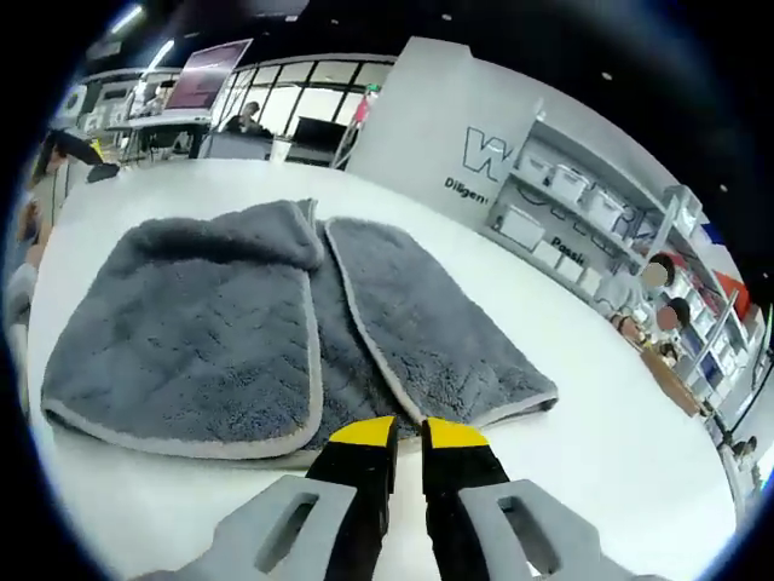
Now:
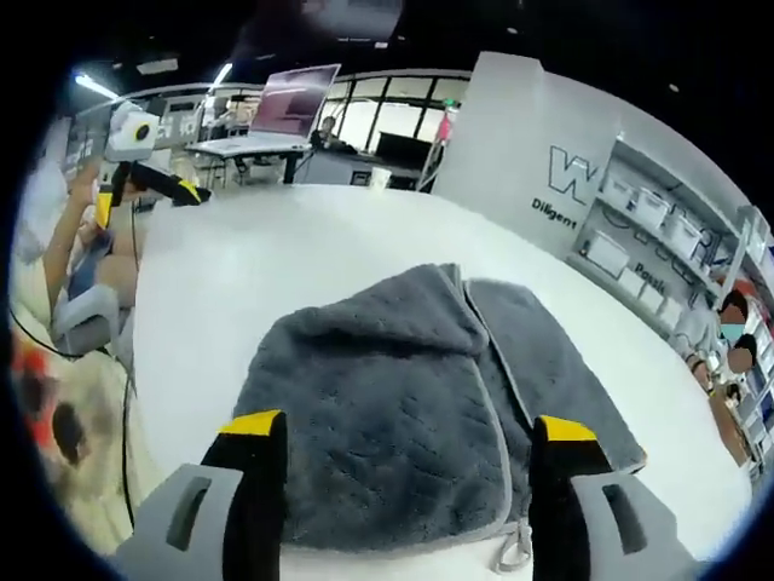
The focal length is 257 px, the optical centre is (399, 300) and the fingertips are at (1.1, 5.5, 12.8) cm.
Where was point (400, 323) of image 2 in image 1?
[223, 229]
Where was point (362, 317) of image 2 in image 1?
[190, 226]
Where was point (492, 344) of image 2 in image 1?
[337, 264]
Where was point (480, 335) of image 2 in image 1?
[314, 248]
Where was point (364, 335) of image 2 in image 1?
[191, 242]
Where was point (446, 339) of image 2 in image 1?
[268, 244]
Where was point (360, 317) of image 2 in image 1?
[189, 226]
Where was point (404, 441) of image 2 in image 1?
[195, 330]
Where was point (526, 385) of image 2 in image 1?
[372, 303]
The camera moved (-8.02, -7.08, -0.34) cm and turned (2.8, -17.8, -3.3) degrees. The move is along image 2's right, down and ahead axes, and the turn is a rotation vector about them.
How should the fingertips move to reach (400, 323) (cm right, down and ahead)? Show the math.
In image 1: (223, 229)
Lens distortion: too large to triangulate
Depth ≈ 20.5 cm
Right of the camera = (x - centre x) × depth / focal length = (400 - 399) × 20.5 / 257 = 0.1 cm
Down from the camera = (y - centre y) × depth / focal length = (323 - 300) × 20.5 / 257 = 1.8 cm
From the fingertips = (right, down, depth) - fingertips = (0.1, 1.8, 20.5) - (1.1, 5.5, 12.8) = (-1.0, -3.7, 7.7) cm
If I closed now, would that point be between the fingertips? no
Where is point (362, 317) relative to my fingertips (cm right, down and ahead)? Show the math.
In image 1: (190, 226)
Lens distortion: too large to triangulate
Depth ≈ 19.3 cm
Right of the camera = (x - centre x) × depth / focal length = (362 - 399) × 19.3 / 257 = -2.8 cm
Down from the camera = (y - centre y) × depth / focal length = (317 - 300) × 19.3 / 257 = 1.3 cm
From the fingertips = (right, down, depth) - fingertips = (-2.8, 1.3, 19.3) - (1.1, 5.5, 12.8) = (-3.9, -4.2, 6.5) cm
If I closed now, would that point be between the fingertips? no
